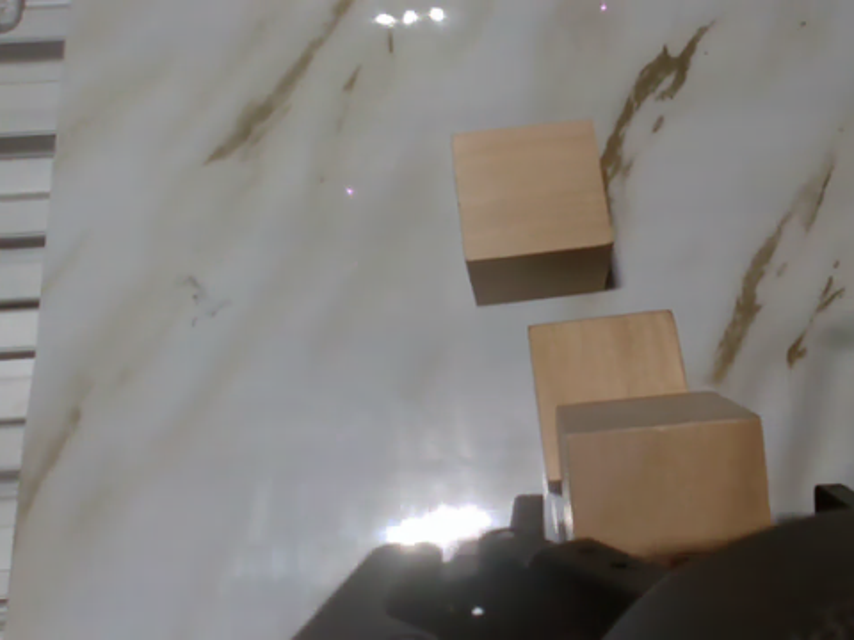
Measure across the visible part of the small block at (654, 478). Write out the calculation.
Physical size: about 4.9 cm
Opposite edges: (565, 487), (765, 467)
Apparent size = sqrt((765 - 565)^2 + (487 - 467)^2) = 201 px
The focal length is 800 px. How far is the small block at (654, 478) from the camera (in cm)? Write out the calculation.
Depth = focal length * physical size / apparent size = 800 * 4.9 / 201 = 19.5 cm
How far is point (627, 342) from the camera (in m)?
0.255
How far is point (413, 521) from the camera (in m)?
0.288
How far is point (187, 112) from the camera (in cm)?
33.4
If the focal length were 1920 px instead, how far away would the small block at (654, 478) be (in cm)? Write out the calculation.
Depth = focal length * physical size / apparent size = 1920 * 4.9 / 201 = 46.8 cm
